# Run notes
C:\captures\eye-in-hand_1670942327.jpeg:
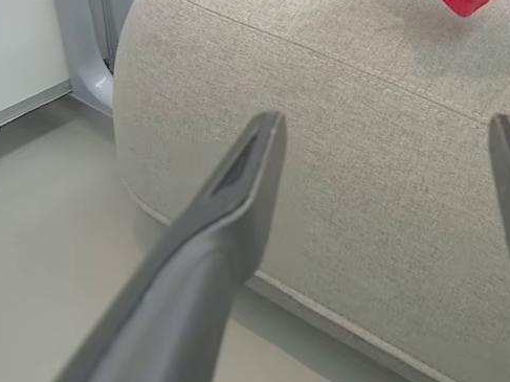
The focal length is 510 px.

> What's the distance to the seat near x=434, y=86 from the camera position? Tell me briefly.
Somewhere near 330 mm.
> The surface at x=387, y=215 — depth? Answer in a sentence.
I'd estimate 358 mm.
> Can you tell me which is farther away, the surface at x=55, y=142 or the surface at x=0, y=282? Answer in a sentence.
I'd go with the surface at x=55, y=142.
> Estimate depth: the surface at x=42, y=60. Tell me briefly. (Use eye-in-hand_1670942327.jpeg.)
Maybe 740 mm.
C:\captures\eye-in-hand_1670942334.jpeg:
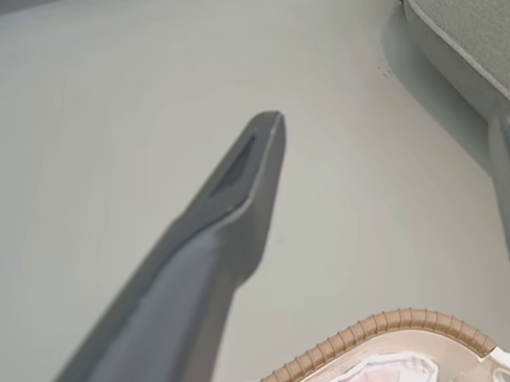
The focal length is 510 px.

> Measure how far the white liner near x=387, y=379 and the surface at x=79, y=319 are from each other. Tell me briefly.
Straight line: 265 mm.
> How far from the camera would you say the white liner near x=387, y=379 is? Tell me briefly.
Looks like 335 mm.
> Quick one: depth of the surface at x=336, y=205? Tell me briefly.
About 534 mm from the camera.
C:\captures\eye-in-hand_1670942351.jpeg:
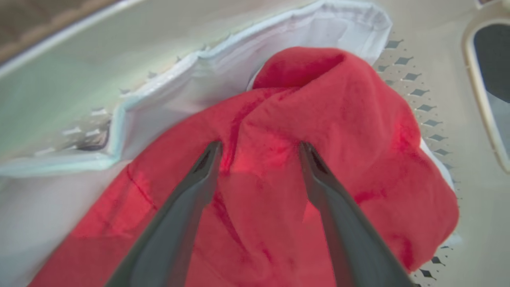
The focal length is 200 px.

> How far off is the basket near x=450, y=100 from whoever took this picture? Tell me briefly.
120 mm.
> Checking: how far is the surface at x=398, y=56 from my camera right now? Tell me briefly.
Around 127 mm.
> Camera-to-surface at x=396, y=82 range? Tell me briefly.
Looks like 140 mm.
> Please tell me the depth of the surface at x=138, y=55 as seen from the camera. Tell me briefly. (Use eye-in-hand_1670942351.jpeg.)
81 mm from the camera.
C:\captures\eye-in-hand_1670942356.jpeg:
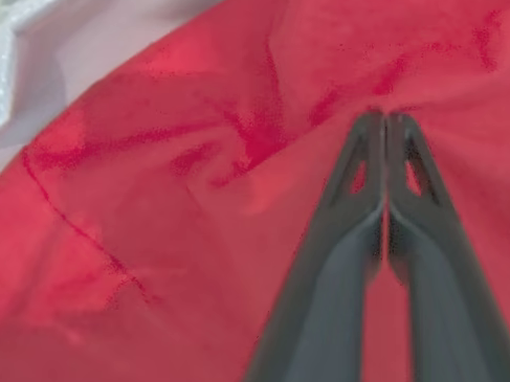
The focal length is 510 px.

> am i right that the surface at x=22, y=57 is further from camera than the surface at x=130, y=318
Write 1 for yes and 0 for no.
0
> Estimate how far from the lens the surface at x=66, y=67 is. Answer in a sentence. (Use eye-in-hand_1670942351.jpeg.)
I'd estimate 67 mm.
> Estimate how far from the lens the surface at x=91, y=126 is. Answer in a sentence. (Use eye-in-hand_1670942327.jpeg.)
Its depth is about 839 mm.
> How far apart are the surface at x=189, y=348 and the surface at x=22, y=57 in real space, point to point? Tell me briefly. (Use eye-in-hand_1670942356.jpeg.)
~84 mm
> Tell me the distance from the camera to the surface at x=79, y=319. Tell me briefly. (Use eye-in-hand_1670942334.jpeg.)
470 mm from the camera.
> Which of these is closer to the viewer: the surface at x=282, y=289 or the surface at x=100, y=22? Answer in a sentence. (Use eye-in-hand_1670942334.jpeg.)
The nearer one is the surface at x=282, y=289.
